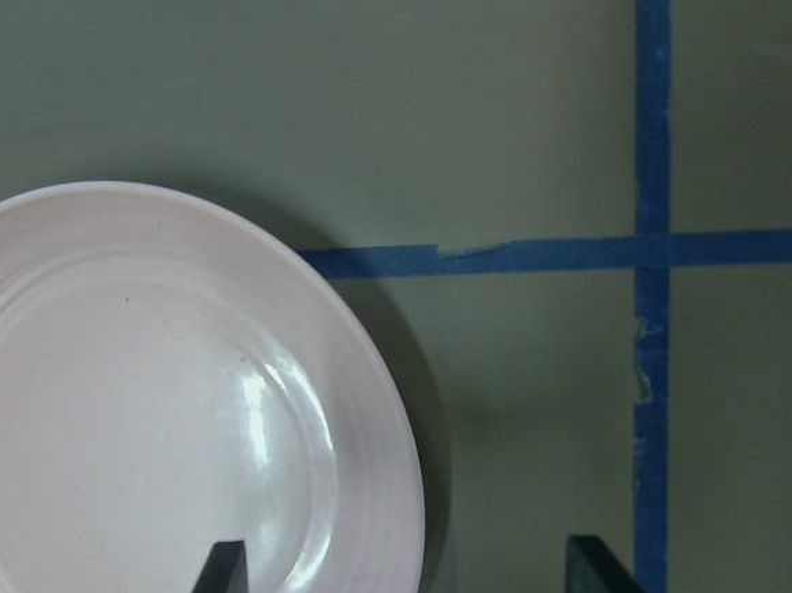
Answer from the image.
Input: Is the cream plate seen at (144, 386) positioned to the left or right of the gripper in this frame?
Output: Left
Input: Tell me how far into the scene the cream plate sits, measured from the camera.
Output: Approximately 219 mm
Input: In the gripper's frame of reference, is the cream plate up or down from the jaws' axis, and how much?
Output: Up: 33 mm
